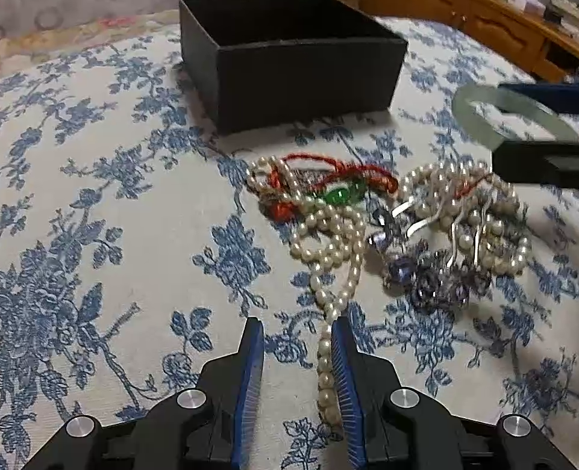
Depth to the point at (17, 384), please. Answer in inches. 4.3
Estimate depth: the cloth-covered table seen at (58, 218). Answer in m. 0.163
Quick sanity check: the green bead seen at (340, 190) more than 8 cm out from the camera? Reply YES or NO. YES
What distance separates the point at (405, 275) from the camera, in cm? 15.2
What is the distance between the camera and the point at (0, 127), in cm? 21.2
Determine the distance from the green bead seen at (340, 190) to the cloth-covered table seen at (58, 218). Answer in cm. 14.7
